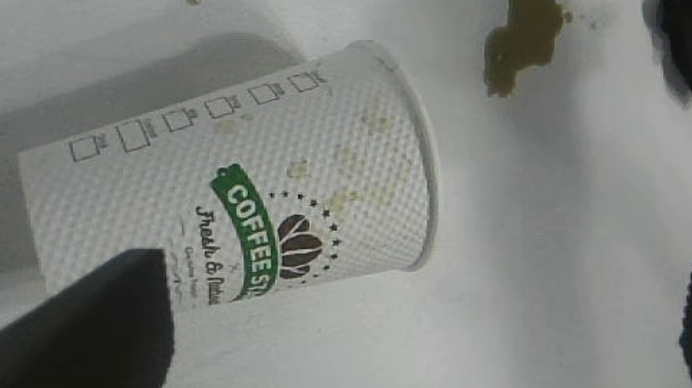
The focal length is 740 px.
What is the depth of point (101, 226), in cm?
20.9
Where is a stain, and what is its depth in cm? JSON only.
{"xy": [517, 46], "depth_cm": 38.3}
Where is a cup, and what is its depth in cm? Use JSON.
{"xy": [291, 178], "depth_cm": 22.6}
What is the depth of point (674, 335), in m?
0.50
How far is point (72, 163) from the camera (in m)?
0.22
